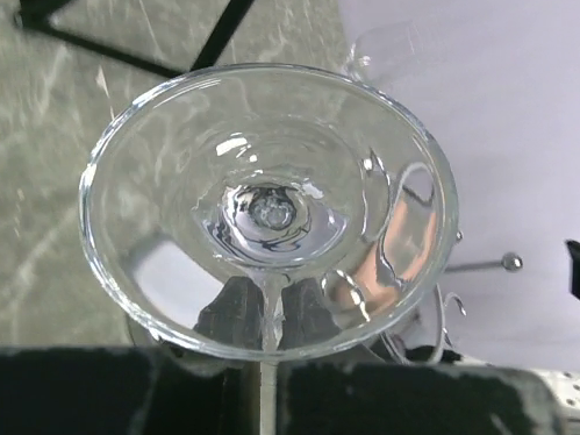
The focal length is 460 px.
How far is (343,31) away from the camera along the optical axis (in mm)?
910

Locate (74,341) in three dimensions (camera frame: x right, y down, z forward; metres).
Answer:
(-0.171, 0.098, 0.363)

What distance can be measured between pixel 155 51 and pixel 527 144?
2.192 feet

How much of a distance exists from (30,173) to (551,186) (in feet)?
2.67

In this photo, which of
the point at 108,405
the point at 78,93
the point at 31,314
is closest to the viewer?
the point at 108,405

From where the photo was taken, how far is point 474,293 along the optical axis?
916 mm

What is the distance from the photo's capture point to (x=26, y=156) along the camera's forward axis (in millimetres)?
355

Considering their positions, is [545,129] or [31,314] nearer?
[31,314]

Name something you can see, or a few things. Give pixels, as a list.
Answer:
- clear wine glass (269,214)

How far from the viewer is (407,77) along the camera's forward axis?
2.954 feet

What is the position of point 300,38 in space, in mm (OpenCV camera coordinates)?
(18, -297, 755)

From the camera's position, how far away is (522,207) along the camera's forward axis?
2.757ft

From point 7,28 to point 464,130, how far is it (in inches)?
29.71

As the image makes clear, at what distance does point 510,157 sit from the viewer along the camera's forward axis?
83.4cm

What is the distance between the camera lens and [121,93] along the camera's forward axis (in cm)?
43.9

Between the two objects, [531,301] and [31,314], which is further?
[531,301]

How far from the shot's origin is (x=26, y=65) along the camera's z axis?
1.202ft

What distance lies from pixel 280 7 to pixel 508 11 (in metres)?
0.41
